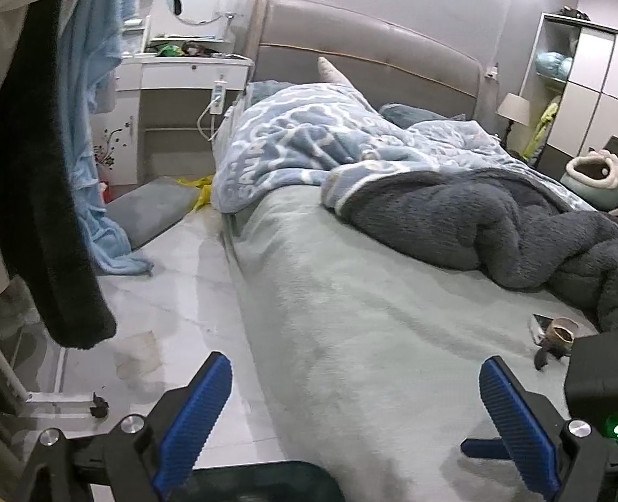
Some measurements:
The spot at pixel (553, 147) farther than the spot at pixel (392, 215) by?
148 cm

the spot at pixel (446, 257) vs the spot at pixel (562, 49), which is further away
The spot at pixel (562, 49)

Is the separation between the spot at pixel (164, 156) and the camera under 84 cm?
No

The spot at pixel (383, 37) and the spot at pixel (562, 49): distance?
179 cm

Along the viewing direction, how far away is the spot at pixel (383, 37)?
154 cm

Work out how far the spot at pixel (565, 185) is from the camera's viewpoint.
154 cm

